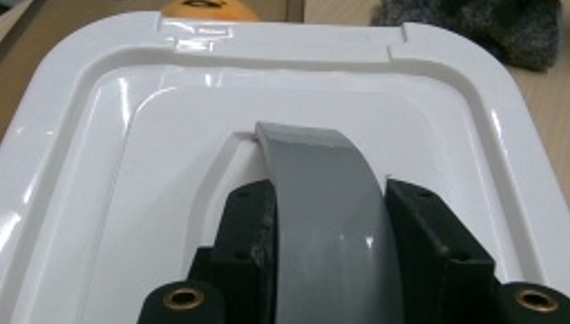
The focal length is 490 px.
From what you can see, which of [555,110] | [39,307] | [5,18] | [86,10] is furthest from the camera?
[5,18]

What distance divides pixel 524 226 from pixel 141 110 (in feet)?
0.409

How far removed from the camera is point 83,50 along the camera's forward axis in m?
0.173

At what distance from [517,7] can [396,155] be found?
12.00 inches

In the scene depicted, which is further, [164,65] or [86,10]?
[86,10]

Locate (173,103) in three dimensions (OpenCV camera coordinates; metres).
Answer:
(-0.039, -0.020, 0.171)

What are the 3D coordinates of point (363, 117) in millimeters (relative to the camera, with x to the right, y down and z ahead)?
(26, -15, 165)

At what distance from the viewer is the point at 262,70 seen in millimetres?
179

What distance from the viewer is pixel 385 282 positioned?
0.083 meters

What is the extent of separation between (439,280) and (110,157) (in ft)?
0.384

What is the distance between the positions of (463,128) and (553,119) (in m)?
0.299

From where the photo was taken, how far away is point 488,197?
14.4 centimetres

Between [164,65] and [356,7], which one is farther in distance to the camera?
[356,7]

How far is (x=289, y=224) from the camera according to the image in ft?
0.279

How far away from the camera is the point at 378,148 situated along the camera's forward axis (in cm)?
15.4

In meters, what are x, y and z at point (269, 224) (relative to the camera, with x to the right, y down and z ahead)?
(-0.003, 0.011, 0.088)

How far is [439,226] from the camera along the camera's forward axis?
8.0 centimetres

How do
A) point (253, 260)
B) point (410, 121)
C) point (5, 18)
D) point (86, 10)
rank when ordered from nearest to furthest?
point (253, 260) → point (410, 121) → point (86, 10) → point (5, 18)

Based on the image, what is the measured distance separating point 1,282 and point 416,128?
0.415 ft

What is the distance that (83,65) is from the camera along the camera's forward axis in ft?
0.552

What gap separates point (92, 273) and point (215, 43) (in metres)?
0.094

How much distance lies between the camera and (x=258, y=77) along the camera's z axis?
0.583 feet
